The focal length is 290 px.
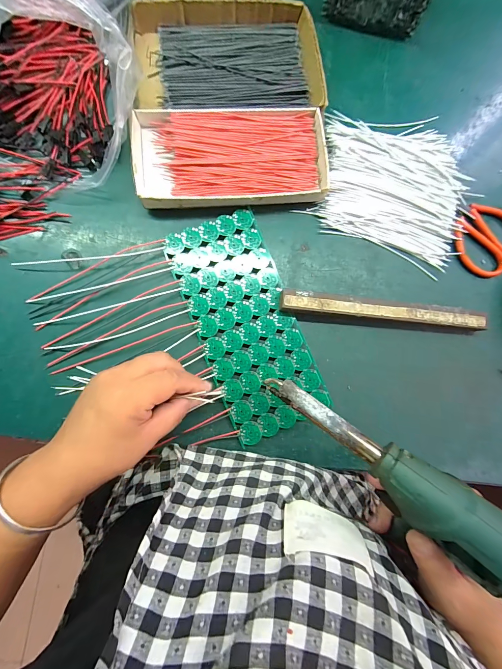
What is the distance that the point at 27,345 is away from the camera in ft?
0.893

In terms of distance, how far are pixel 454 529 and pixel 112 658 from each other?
0.192m

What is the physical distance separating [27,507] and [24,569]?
91 mm

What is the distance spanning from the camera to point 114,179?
294 mm

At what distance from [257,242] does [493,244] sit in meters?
0.258

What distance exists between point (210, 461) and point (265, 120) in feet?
1.102

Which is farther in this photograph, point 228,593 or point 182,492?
point 182,492

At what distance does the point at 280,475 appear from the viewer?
0.238 metres

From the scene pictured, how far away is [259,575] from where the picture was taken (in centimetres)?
17.1

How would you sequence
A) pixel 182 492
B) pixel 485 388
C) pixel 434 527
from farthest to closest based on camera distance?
pixel 485 388
pixel 182 492
pixel 434 527

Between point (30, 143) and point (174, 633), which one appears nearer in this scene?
point (174, 633)

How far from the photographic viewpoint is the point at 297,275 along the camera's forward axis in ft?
0.994

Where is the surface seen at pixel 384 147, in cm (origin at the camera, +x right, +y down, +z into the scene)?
(14.1, -19.8, 30.6)

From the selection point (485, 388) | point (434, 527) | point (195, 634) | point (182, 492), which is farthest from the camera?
point (485, 388)

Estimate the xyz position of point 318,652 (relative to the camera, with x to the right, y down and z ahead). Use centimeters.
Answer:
(3.4, 16.0, 14.6)

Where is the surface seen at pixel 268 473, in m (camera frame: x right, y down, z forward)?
(0.014, 0.115, 0.238)

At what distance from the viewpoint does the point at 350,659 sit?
0.147m

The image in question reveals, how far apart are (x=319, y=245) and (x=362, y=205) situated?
6.3cm

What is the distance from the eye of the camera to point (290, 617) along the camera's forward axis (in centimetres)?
15.0

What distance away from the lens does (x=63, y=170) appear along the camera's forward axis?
0.929 ft

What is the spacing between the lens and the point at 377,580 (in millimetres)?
176

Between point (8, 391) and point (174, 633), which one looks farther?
point (8, 391)

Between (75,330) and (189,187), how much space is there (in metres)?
0.179
